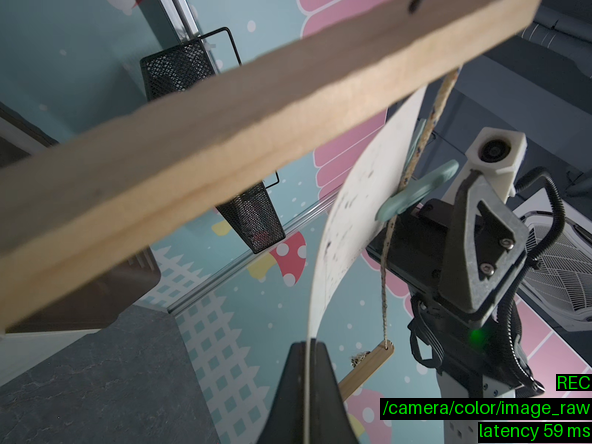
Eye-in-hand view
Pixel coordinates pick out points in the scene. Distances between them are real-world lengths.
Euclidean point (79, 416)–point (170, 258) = 0.357 m
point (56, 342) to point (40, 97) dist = 0.276 m
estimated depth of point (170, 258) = 0.696 m
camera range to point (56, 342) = 0.282 m
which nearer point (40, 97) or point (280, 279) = point (40, 97)
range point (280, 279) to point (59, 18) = 0.754 m
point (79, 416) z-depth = 0.385 m
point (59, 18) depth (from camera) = 0.280 m
